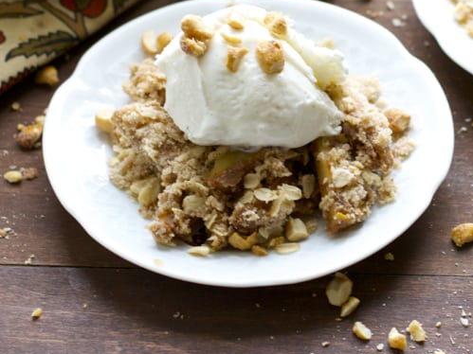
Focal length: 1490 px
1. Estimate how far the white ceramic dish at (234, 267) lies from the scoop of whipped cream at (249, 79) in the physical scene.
About 2.7 inches
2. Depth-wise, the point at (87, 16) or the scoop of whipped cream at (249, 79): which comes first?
The scoop of whipped cream at (249, 79)
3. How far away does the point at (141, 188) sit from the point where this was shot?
About 21.9 inches
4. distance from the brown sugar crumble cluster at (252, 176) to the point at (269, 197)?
About 0.4 inches
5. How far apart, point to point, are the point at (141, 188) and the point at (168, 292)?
About 1.6 inches
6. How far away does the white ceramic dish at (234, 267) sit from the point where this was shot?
About 21.1 inches
